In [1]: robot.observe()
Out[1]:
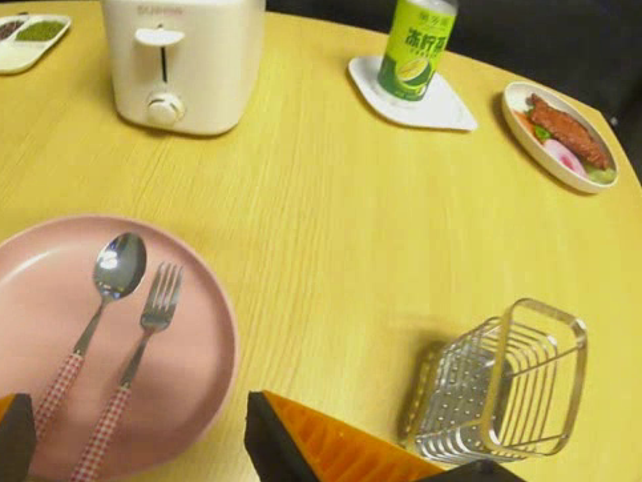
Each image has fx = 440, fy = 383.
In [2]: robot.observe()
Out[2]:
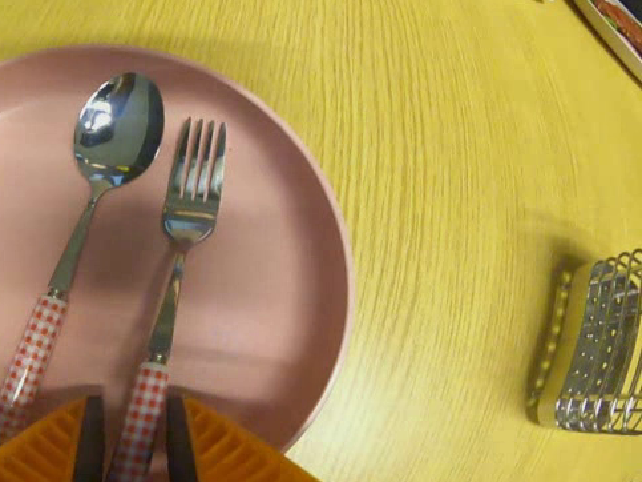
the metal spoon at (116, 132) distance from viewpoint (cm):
15.7
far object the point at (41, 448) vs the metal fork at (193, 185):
metal fork at (193, 185)
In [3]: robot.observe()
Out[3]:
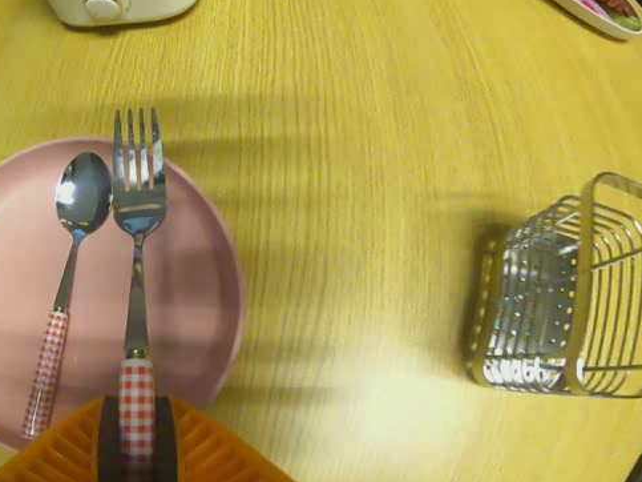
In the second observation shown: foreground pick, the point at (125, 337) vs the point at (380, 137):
point at (125, 337)
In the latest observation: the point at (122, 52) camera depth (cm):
28.5
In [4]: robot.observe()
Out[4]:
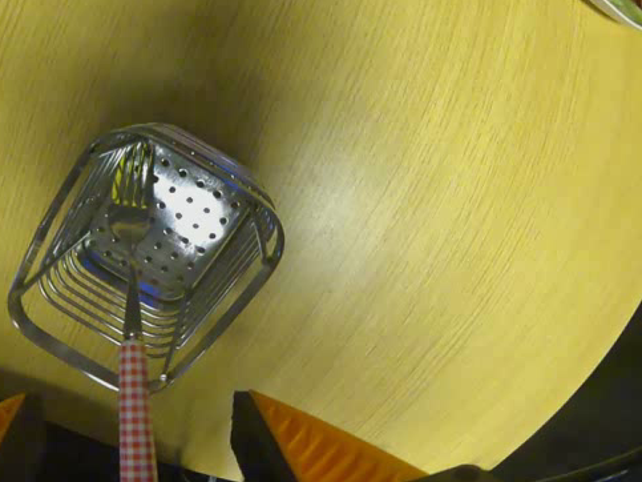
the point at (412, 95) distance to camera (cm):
23.8
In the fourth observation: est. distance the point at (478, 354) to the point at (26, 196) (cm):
33.9
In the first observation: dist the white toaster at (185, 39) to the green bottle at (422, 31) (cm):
24.9
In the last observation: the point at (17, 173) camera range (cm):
21.0
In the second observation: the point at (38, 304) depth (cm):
13.4
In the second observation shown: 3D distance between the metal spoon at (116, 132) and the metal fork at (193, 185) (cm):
4.1
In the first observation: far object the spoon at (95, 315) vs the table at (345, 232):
table
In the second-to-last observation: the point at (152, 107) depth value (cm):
27.0
